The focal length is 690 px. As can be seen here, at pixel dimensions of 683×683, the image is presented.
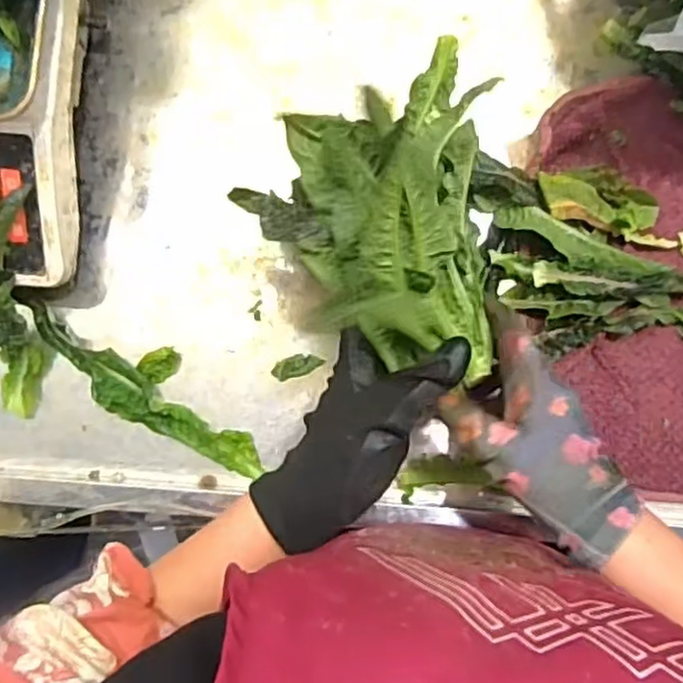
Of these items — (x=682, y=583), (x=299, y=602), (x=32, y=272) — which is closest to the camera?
(x=299, y=602)

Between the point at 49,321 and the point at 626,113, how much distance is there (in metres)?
0.441

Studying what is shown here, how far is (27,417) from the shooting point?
50.9cm

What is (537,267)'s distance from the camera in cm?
46.8

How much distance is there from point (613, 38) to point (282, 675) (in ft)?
1.572

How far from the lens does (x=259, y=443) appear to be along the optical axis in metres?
0.511

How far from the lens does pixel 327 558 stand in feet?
0.990

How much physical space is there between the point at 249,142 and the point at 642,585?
38.7 cm

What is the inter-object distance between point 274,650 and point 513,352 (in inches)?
8.78

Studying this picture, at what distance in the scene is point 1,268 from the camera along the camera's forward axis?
1.526 ft

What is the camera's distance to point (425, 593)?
28.1cm

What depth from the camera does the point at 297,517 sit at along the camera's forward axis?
375mm

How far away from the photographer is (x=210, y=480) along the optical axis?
506mm

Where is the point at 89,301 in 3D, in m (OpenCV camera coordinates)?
(-0.185, -0.029, 0.513)

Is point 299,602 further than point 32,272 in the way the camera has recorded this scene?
No

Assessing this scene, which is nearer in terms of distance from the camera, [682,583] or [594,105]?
[682,583]

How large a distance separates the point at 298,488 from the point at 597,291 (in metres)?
0.248

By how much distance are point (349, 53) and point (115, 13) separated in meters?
0.175

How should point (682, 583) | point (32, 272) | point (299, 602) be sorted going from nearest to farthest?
point (299, 602), point (682, 583), point (32, 272)

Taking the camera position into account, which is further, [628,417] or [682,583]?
[628,417]

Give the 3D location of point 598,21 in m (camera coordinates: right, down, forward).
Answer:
(0.191, -0.237, 0.506)

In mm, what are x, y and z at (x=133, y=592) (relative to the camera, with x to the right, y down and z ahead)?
(-107, 129, 360)

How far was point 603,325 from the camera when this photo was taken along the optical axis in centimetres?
48.1
